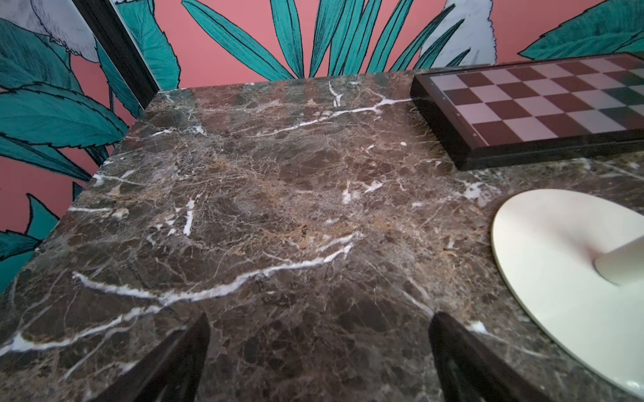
Query: What's the left-right, up-down, front-back correction to get the jaws on the black-and-white checkered board at (543,105) (m)? Leave out the unit. Count left and up and forward as positive.
Result: (-0.238, 0.060, 0.187)
